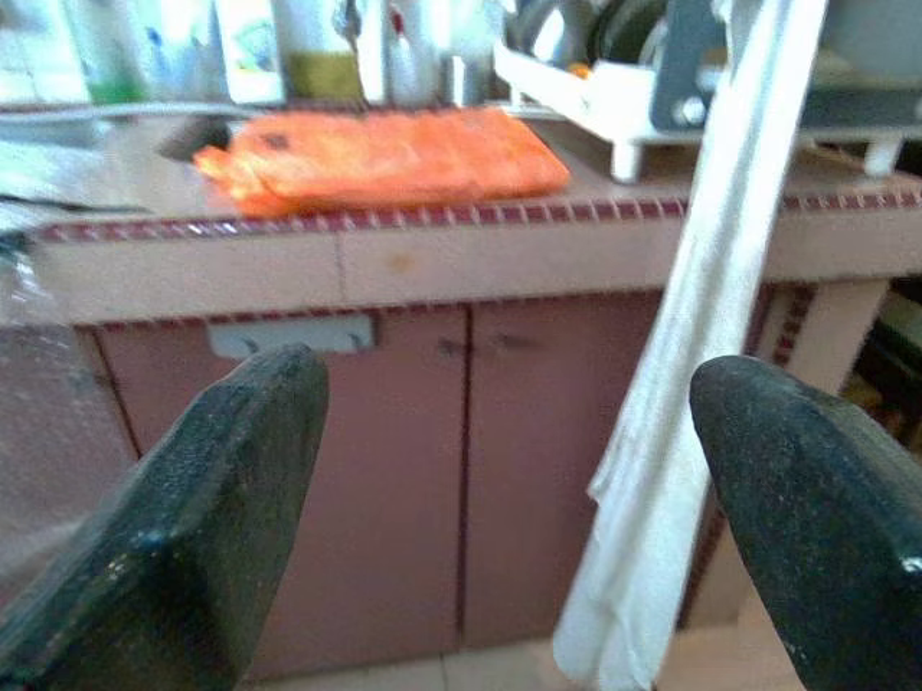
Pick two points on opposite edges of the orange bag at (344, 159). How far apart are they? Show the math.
True size ≈ 29.8 cm
Edge pixels: (198, 168), (549, 148)
Size in the image = sqrt((549 - 198)^2 + (168 - 148)^2) = 352 px
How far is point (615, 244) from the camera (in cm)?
48.6
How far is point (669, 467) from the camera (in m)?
0.556
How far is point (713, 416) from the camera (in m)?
0.094
